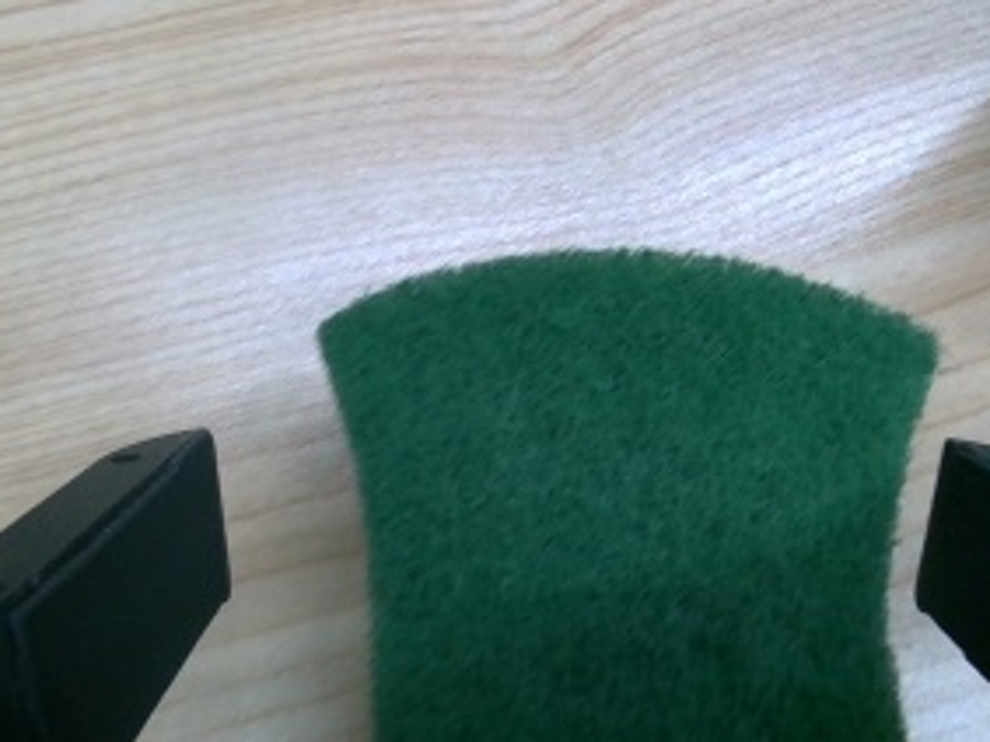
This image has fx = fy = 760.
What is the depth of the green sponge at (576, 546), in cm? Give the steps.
True size ≈ 5.9 cm
Endpoints: (372, 546), (886, 546)
Size in the image = 886 − 372 = 514 px
Distance from the camera = focal length × true size ÷ size in the image = 760 × 5.9 ÷ 514 = 8.7 cm
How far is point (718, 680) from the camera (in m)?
0.084
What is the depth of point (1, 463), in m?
0.119
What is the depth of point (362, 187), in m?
0.123
